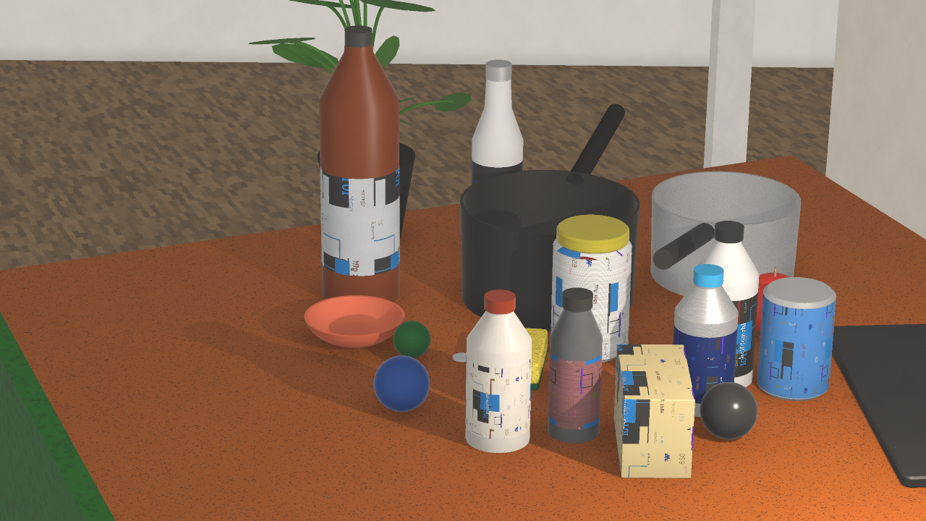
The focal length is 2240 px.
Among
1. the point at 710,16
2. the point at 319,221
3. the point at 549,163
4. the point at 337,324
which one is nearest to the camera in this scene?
the point at 337,324

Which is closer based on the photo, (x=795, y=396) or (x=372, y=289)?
(x=795, y=396)

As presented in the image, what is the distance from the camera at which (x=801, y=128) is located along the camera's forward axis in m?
4.98

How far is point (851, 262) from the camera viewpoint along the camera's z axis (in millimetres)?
2634

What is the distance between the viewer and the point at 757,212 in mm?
2641

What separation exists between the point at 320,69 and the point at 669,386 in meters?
3.30

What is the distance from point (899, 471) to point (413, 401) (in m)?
0.48

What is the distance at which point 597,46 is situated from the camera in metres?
5.37

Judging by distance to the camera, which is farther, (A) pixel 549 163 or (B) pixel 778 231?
(A) pixel 549 163

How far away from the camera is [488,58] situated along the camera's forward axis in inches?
211.79

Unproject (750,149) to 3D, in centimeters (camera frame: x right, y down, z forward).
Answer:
(62.3, -24.1, 485.0)

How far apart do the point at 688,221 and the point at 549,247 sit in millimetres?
188

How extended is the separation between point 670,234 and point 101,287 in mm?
648

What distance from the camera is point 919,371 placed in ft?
7.66

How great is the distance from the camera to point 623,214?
2.54 metres

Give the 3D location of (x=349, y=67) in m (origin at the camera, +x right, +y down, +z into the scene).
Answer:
(-0.122, -0.208, 2.414)

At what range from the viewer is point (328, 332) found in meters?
2.38
